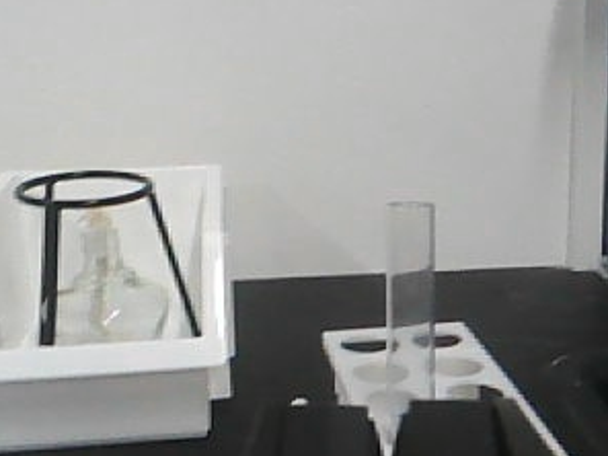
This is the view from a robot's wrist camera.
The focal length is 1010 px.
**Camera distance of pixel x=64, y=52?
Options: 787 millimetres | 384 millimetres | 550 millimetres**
787 millimetres

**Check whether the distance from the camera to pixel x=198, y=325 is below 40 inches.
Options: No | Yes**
Yes

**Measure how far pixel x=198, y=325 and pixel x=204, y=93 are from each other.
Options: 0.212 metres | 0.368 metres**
0.212 metres

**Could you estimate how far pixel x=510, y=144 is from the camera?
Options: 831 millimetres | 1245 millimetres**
831 millimetres

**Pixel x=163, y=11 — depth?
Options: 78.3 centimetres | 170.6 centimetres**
78.3 centimetres

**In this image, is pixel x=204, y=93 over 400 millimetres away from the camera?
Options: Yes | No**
Yes

